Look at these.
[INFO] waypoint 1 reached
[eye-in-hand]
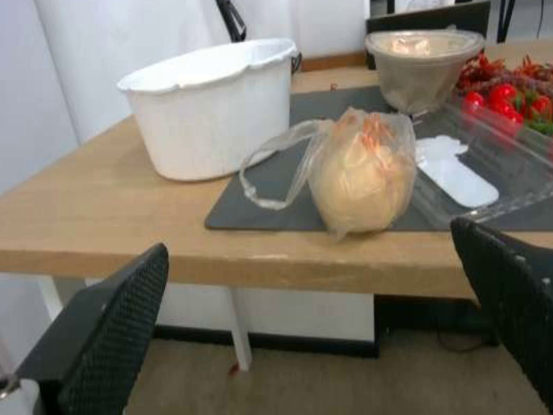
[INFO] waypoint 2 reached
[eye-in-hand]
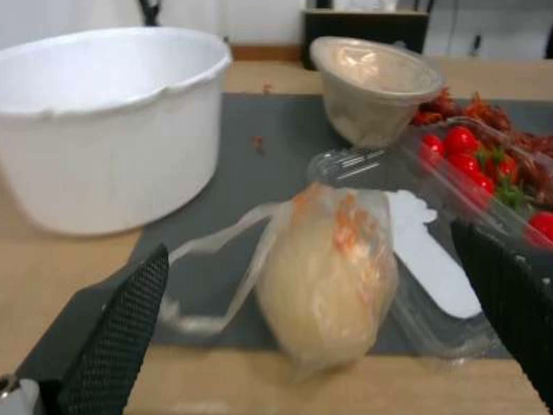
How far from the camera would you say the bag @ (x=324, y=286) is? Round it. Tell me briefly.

About 18 centimetres.

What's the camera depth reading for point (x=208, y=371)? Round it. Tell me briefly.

About 20 centimetres from the camera.

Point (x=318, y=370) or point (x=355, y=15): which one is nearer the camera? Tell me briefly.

It looks like point (x=318, y=370) is nearer.

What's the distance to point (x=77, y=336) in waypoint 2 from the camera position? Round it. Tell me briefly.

Its depth is about 8 centimetres.

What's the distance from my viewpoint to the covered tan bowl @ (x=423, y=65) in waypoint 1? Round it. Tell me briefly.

I'd say 39 centimetres.

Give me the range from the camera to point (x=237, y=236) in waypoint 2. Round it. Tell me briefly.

It's about 29 centimetres away.

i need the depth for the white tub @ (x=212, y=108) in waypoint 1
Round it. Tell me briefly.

The white tub @ (x=212, y=108) in waypoint 1 sits about 36 centimetres away.

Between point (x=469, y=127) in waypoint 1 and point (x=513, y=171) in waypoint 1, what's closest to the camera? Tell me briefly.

Point (x=513, y=171) in waypoint 1 is the nearer one.

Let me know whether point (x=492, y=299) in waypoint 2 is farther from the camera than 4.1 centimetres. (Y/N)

Y.

